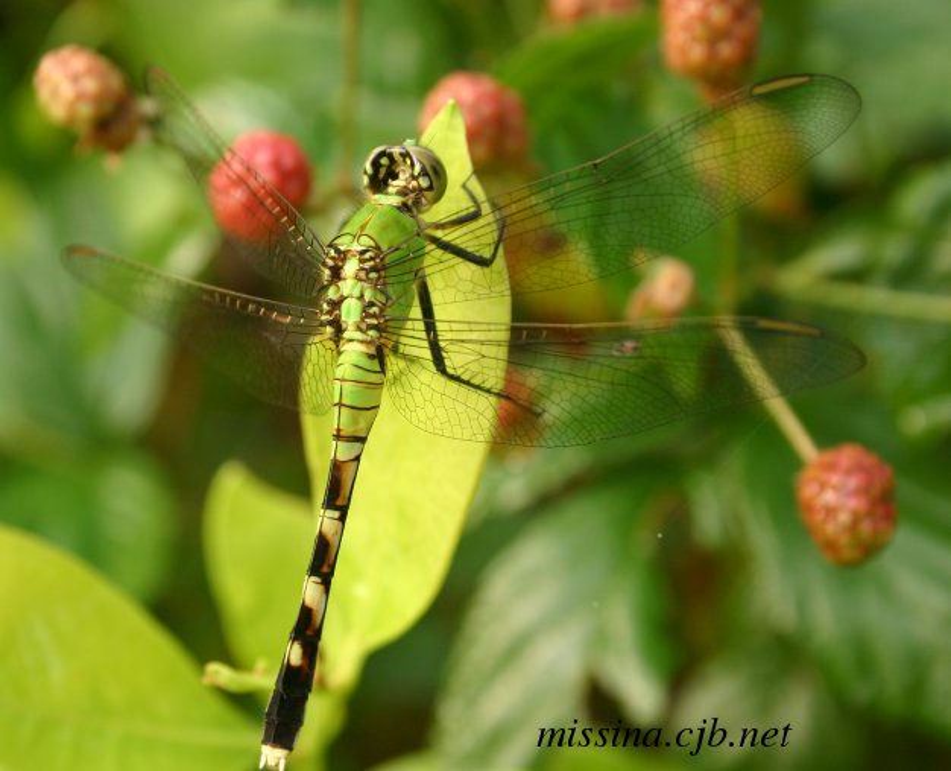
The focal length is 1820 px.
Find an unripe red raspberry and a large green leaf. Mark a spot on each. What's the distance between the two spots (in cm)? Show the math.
Unripe red raspberry: at (848, 502), depth: about 14.4 cm
Large green leaf: at (400, 484), depth: about 14.7 cm
Offset across the image: about 3.6 cm
Depth offset = 14.7 - 14.4 = 0.3 cm
Distance = sqrt(offset across the image^2 + depth offset^2) = sqrt(3.6^2 + 0.3^2) = 3.6 cm
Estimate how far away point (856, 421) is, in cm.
16.8
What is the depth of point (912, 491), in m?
0.16
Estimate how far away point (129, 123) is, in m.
0.16
